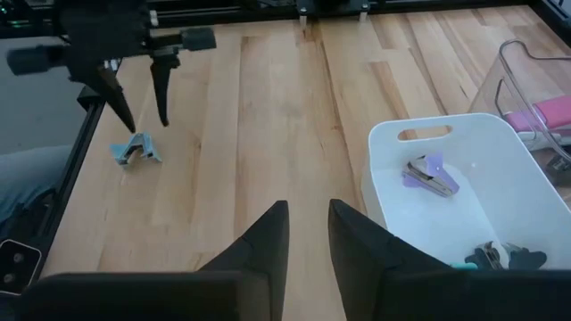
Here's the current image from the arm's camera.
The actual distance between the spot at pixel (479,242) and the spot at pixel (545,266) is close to 2.1 inches.
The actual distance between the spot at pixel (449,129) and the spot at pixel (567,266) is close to 6.0 inches.
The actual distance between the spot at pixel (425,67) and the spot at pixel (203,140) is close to 13.7 inches.
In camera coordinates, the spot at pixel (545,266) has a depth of 9.6 inches.
